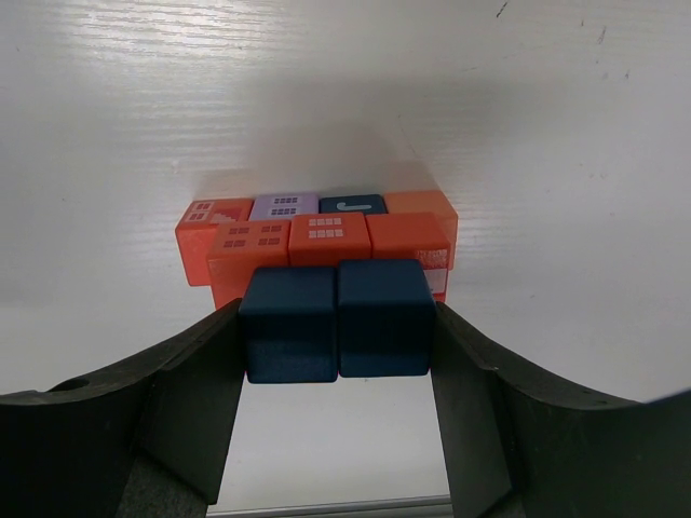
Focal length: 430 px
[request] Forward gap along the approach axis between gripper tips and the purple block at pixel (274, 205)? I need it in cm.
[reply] About 5.9cm.
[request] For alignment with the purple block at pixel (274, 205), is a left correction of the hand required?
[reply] yes
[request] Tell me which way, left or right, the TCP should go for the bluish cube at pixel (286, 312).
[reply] Hmm, left.
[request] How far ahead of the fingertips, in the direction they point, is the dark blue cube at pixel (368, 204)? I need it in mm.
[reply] 62mm more.
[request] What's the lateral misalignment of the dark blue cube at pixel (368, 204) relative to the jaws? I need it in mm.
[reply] From here, 12mm to the right.
